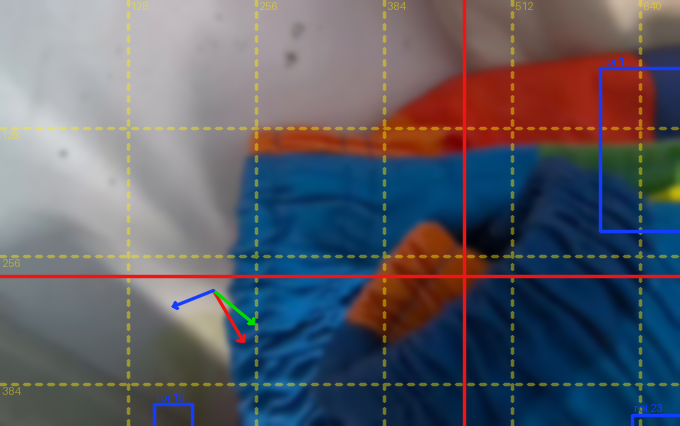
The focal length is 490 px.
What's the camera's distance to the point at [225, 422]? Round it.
15 cm
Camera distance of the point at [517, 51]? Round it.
13 cm
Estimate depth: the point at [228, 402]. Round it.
14 cm
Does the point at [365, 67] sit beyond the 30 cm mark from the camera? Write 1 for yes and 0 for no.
0
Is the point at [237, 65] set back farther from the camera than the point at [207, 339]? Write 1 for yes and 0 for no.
0
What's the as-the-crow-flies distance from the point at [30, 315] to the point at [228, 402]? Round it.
5 cm
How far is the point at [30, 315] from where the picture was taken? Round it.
12 cm
